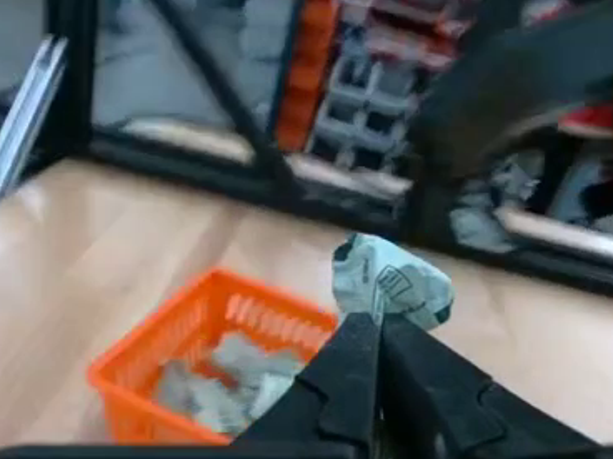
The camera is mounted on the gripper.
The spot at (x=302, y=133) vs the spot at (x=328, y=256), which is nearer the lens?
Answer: the spot at (x=328, y=256)
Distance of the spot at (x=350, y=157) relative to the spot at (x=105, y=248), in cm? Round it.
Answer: ~188cm
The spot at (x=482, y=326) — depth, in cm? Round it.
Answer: ~43cm
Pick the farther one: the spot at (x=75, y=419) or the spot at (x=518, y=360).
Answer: the spot at (x=518, y=360)
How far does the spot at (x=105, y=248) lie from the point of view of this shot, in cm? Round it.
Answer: ~41cm
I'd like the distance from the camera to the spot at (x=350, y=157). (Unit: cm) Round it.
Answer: ~223cm
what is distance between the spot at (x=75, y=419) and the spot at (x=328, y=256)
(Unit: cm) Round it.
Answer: ~26cm
